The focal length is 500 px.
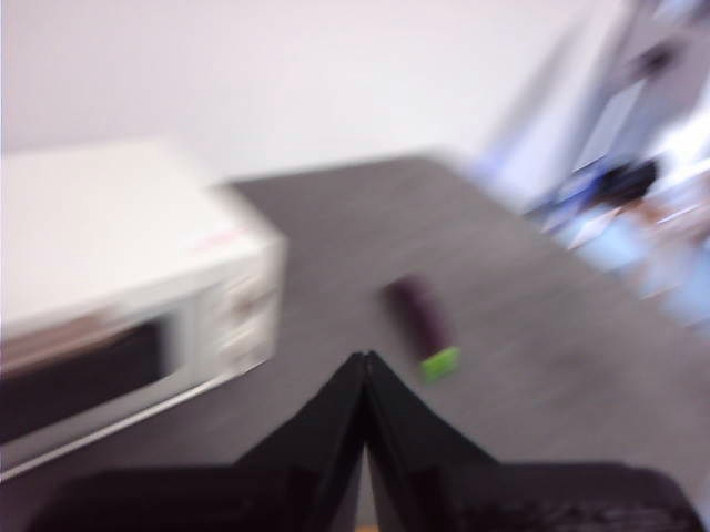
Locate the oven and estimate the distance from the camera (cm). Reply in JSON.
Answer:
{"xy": [110, 222], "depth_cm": 41.3}

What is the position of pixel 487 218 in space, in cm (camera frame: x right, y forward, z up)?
(24.4, 99.2, 9.4)

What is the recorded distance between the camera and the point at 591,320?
0.810m

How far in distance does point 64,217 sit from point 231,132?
44.5cm

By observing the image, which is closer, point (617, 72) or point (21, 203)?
point (21, 203)

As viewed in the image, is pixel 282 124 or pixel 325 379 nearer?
pixel 325 379

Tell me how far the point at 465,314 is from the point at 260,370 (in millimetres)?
322

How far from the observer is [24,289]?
34.4 cm

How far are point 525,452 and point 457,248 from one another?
38.5cm

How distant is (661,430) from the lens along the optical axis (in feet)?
2.168

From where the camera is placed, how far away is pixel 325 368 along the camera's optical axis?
61.3cm

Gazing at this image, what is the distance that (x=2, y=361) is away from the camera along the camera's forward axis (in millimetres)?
322

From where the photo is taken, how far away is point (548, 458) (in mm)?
589

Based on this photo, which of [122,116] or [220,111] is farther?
[220,111]

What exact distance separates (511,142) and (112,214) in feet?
3.822

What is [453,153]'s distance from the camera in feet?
4.066

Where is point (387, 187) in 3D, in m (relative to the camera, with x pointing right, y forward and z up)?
(0.048, 0.996, 0.157)

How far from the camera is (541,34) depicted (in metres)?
1.154

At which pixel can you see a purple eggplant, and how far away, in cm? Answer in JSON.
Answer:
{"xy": [424, 321], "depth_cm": 66.7}
